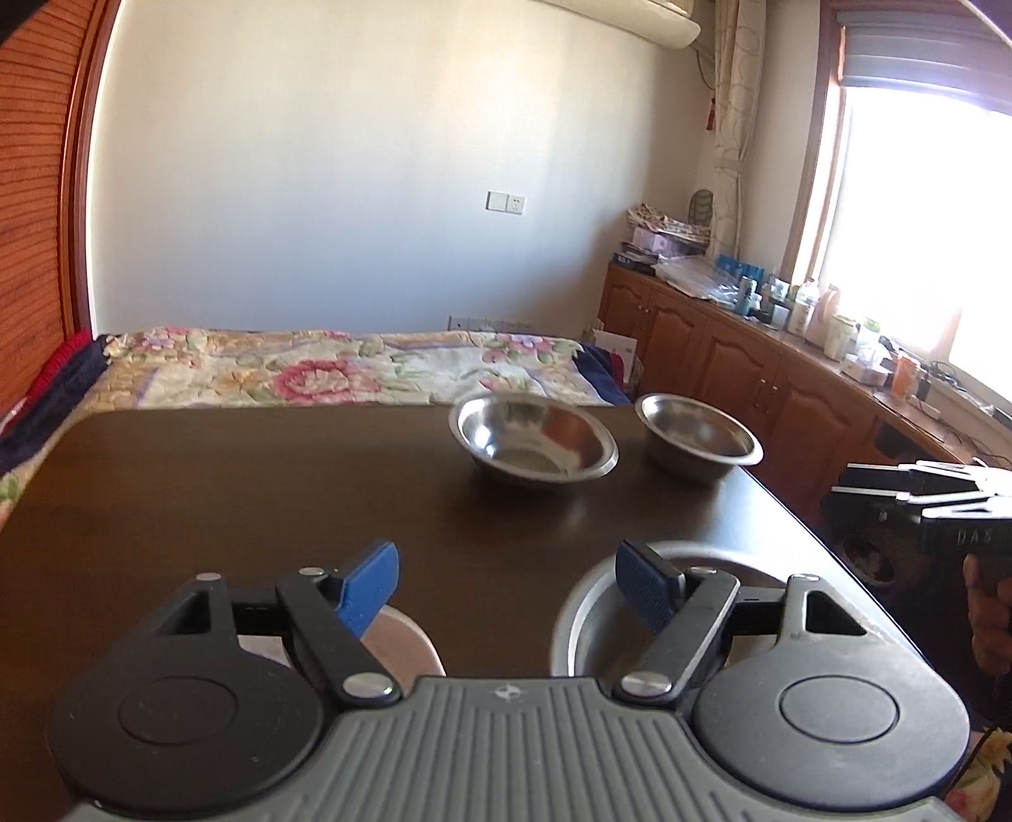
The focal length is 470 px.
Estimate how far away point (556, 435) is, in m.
0.410
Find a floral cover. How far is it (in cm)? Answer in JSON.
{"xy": [163, 367], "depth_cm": 92.3}
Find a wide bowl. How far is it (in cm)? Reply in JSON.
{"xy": [532, 441], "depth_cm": 40.9}
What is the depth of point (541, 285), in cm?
221.4
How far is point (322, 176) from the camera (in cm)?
163.7
